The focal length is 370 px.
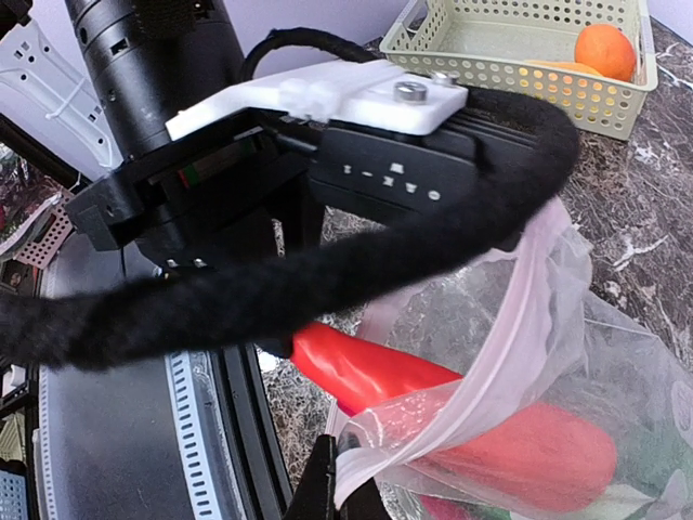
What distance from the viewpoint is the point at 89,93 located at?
28.5cm

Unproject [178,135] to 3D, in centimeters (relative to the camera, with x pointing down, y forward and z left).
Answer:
(-3.5, 9.5, 4.5)

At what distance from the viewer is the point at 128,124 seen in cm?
10.0

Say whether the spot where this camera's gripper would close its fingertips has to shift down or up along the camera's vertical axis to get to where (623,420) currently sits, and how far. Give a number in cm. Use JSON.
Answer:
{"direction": "down", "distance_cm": 6.0}

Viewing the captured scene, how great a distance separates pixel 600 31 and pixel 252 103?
41.3 cm

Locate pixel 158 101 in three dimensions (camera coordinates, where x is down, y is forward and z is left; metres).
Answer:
(-0.048, 0.097, 0.054)

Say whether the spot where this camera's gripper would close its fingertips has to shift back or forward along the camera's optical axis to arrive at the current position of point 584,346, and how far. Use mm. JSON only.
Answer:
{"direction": "forward", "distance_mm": 133}

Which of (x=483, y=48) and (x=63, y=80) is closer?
(x=63, y=80)

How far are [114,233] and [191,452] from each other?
337 millimetres

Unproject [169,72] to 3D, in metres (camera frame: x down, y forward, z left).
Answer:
(-0.057, 0.095, 0.051)

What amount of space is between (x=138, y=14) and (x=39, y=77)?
28.4 centimetres

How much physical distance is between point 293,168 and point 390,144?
58mm

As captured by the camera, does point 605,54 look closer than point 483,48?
Yes

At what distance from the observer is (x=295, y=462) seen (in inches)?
11.86

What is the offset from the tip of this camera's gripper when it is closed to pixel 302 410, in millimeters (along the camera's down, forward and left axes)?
(84, 227, 31)

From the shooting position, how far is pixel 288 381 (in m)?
0.338

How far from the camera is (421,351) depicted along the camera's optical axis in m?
0.302

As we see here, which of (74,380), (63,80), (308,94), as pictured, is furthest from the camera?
(74,380)

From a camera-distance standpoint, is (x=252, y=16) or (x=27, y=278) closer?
(x=252, y=16)

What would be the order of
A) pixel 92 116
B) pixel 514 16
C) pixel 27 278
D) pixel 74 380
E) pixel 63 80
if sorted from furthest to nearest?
pixel 27 278, pixel 74 380, pixel 514 16, pixel 92 116, pixel 63 80

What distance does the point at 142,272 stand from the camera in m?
0.491

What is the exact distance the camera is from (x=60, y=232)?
62.5 cm

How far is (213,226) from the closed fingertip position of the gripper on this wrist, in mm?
73

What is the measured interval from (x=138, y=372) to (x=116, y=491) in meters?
0.167

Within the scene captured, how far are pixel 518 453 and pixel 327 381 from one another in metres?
0.079

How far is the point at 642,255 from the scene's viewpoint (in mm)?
251

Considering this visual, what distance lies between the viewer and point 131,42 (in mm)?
88
